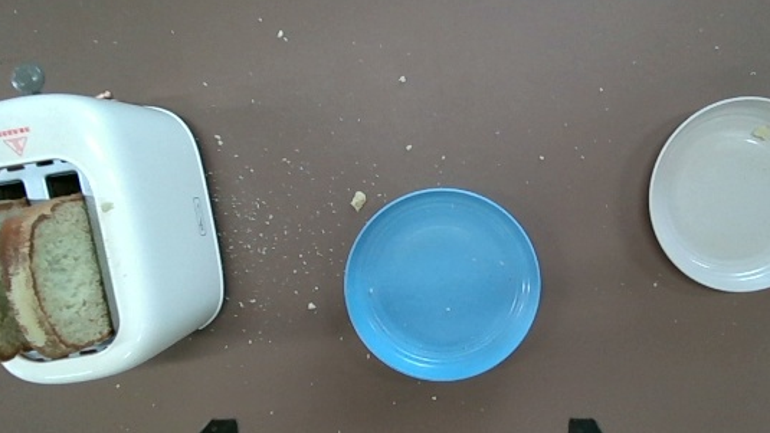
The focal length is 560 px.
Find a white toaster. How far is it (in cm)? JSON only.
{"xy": [43, 146], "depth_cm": 40.9}
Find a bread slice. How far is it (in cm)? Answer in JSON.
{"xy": [51, 271], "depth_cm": 37.8}
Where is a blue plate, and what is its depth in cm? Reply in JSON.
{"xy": [444, 279], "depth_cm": 58.0}
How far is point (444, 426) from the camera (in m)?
0.601
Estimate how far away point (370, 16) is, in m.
0.559
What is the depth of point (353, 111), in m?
0.568
